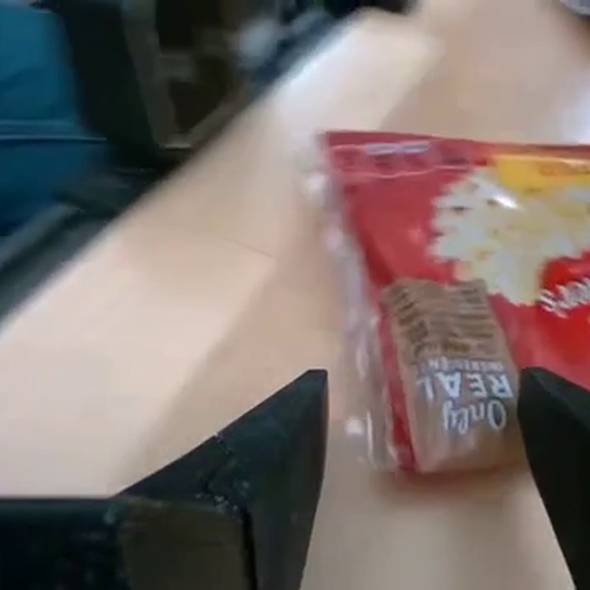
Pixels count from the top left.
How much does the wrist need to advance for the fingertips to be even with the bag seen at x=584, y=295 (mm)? 23 millimetres
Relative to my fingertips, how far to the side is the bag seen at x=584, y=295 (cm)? right by 4.1 centimetres
